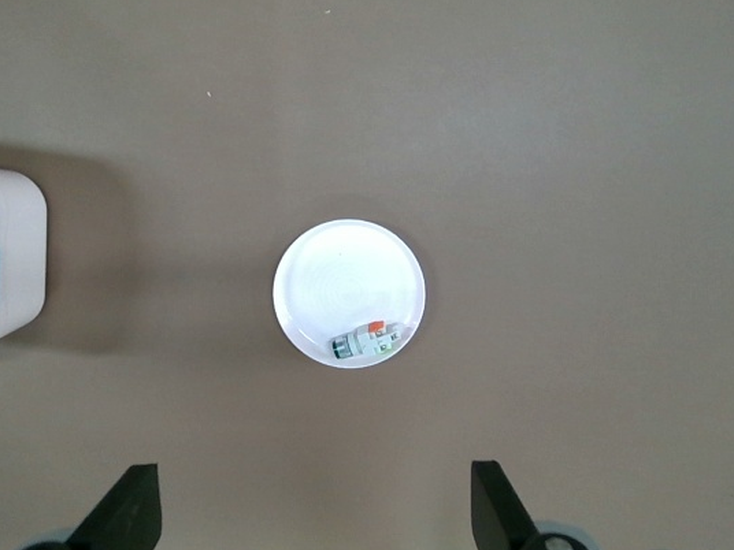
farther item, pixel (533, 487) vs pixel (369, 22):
pixel (533, 487)
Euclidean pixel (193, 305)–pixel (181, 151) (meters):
0.19
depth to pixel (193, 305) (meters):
0.67
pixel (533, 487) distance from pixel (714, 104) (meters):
0.51
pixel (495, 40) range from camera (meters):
0.61
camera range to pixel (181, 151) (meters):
0.63
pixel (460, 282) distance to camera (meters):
0.65
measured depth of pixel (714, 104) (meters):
0.61
